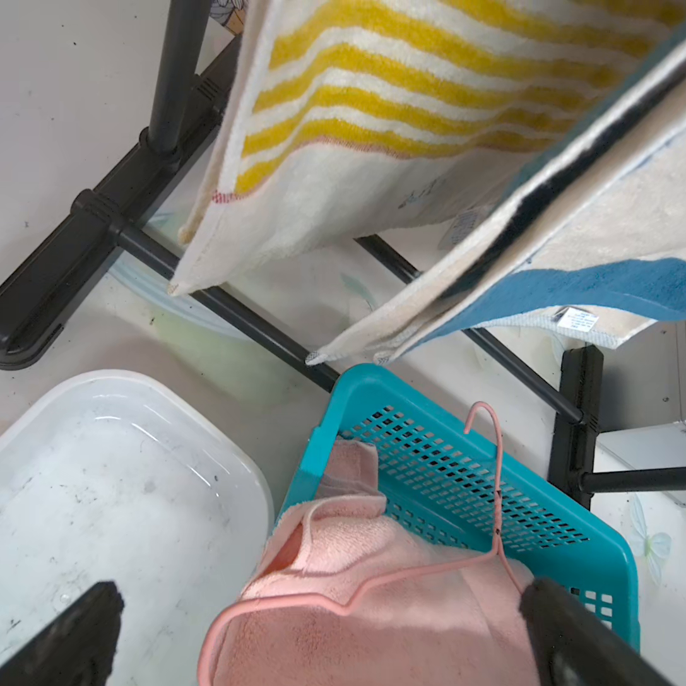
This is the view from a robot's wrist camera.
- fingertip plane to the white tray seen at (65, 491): 15.7 cm
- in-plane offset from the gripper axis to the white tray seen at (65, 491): left by 17.7 cm / down by 11.1 cm
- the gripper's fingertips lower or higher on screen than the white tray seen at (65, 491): lower
